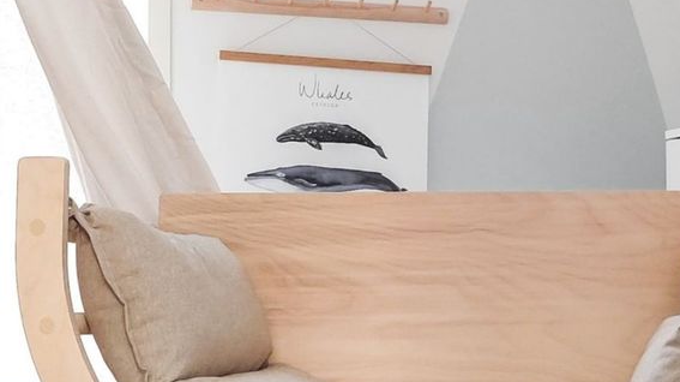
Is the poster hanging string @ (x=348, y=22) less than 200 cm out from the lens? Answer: No.
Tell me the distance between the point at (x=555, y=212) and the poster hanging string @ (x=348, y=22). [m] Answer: Roughly 1.51 m.
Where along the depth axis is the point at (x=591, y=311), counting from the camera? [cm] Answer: Roughly 236 cm.
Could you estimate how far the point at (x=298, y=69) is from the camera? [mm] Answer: Roughly 3751 mm.
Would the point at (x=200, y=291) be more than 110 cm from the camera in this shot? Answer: Yes.
